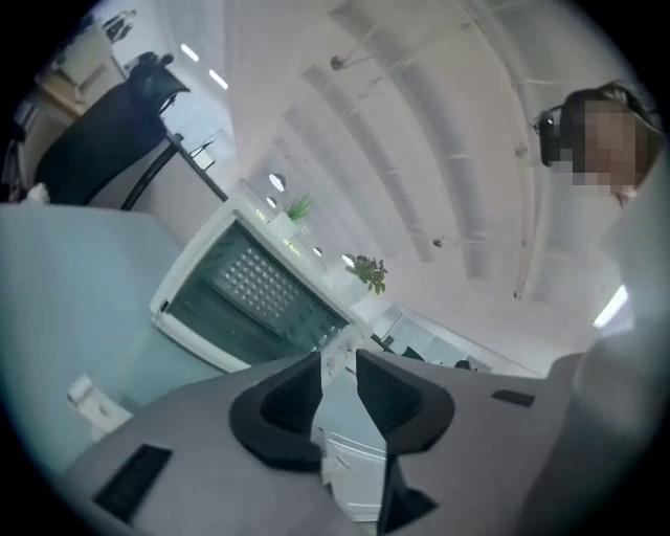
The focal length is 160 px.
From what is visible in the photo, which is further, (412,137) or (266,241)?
(412,137)

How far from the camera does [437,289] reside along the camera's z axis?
3.662 metres

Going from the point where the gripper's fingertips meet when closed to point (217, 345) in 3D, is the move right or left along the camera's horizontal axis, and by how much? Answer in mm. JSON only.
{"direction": "left", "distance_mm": 245}

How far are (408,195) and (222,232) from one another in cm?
357.4

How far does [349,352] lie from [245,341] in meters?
0.247

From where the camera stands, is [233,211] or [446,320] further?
[446,320]

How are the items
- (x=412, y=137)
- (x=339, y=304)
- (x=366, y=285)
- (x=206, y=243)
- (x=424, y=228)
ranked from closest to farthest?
1. (x=206, y=243)
2. (x=339, y=304)
3. (x=366, y=285)
4. (x=412, y=137)
5. (x=424, y=228)

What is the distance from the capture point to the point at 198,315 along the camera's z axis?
255mm

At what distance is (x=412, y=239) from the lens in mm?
3847

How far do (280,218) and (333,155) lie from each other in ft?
12.886

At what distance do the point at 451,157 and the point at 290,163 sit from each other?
13.264 feet

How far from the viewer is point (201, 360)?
0.682 feet

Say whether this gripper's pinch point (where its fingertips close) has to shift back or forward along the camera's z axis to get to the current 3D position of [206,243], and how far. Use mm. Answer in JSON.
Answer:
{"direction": "forward", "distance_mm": 89}

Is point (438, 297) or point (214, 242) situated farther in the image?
point (438, 297)

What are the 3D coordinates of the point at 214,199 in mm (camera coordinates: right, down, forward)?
(-488, -291, 500)

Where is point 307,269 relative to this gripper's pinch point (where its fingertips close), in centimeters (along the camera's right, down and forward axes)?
(-6.2, -5.9, 17.0)

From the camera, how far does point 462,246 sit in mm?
2809

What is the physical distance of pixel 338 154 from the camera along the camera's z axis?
123.06 inches

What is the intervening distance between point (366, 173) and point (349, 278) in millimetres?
3617

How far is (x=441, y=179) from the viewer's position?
7.120 ft

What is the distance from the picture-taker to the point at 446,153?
1.747 metres

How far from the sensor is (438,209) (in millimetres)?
2691

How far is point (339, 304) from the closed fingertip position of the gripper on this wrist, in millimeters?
215

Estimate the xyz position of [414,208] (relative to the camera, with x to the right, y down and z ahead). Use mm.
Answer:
(1679, -1403, 3125)

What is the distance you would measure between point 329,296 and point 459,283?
4.286m

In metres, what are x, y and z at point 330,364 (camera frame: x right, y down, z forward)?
(-0.016, 0.219, 0.344)

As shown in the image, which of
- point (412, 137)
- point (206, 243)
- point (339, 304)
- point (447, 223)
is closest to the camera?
point (206, 243)
